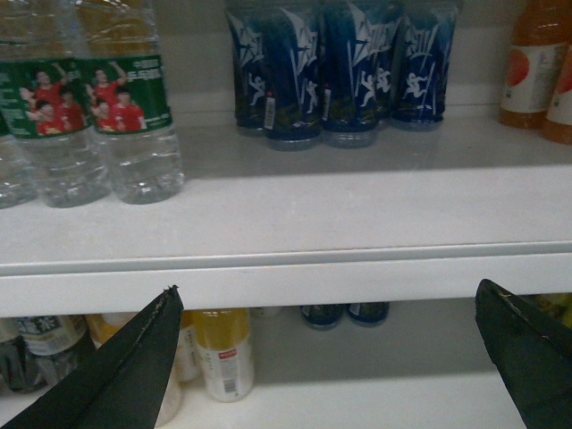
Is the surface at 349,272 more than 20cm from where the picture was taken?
Yes.
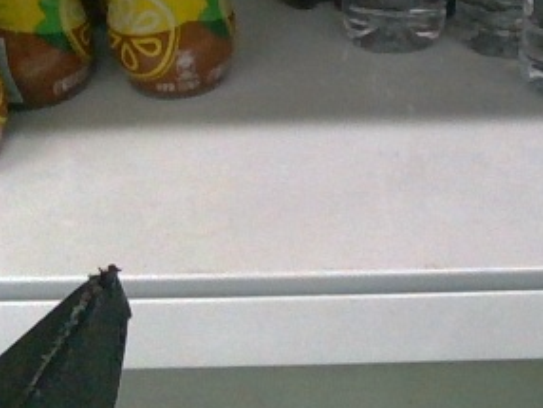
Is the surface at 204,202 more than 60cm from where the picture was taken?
No.
